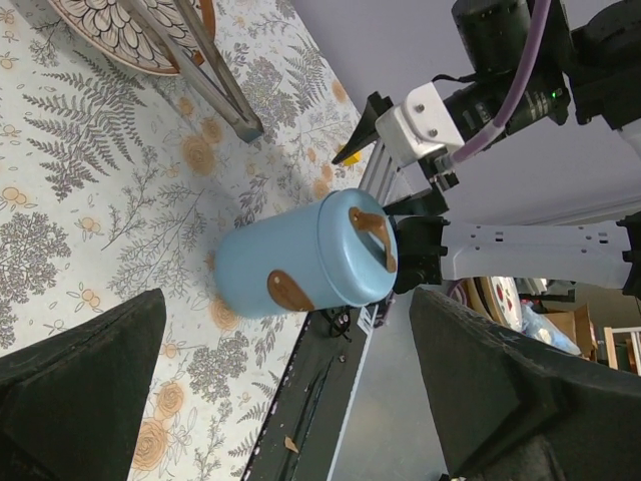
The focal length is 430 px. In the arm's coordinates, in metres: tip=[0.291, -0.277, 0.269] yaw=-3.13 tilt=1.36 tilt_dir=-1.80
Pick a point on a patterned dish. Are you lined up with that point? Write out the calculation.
Patterned dish: at (144, 57)
Where the gripper would land, going straight down: (29, 358)
Error right in the picture ≈ 0.036 m
Error up in the picture ≈ 0.293 m
Picture right, in the arm's axes = (cos(yaw), sin(yaw)) = (cos(-3.13), sin(-3.13)) = (-1.000, -0.012)
Picture up, in the arm's axes = (-sin(yaw), cos(yaw)) = (0.012, -1.000)
Move = error right * picture right + error up * picture up = 0.036 * (-1.000, -0.012) + 0.293 * (0.012, -1.000) = (-0.032, -0.293) m
Goal = tip + move = (0.291, -0.277) + (-0.032, -0.293) = (0.259, -0.570) m
Length of the move = sqrt((-0.032)^2 + (-0.293)^2) = 0.295 m
Lined up (within 0.02 m)? 0.295 >= 0.02, so no
